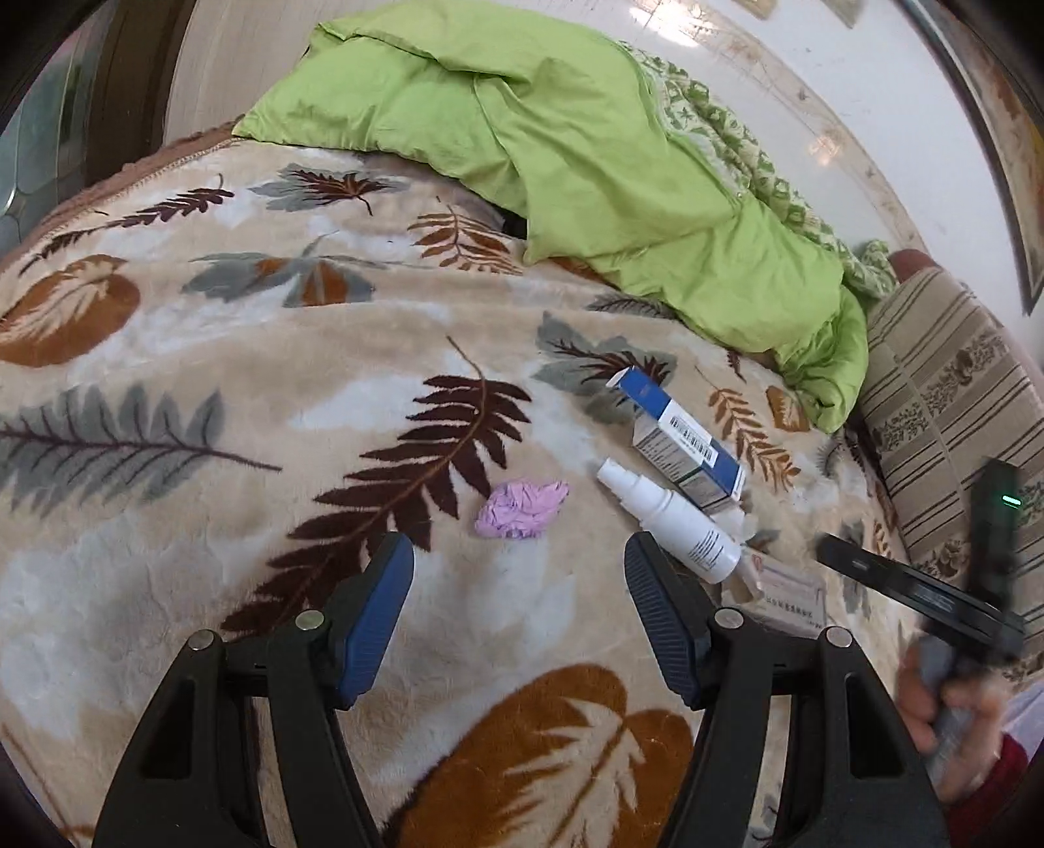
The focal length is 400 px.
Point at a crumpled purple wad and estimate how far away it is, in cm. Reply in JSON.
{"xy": [521, 509], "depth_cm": 17.5}
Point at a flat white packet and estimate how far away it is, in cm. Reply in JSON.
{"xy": [786, 590], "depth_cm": 21.8}
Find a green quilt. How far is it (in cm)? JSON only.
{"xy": [587, 150], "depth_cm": 35.5}
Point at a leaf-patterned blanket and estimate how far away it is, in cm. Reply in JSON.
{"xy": [196, 404], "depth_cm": 13.8}
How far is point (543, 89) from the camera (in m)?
0.33
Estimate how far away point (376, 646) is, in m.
0.08
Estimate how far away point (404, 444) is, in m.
0.18
